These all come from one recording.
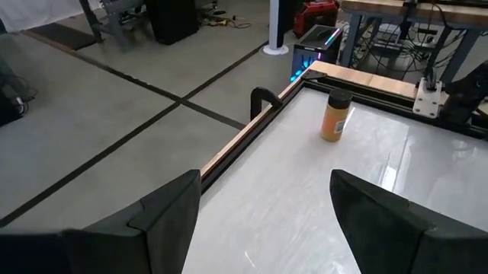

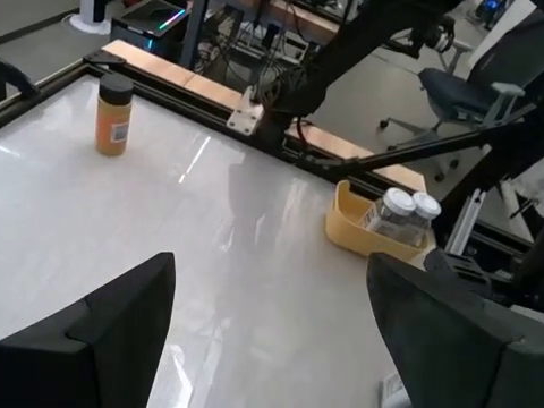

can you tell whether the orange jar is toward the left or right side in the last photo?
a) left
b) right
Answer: a
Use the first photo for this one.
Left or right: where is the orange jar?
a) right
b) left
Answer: a
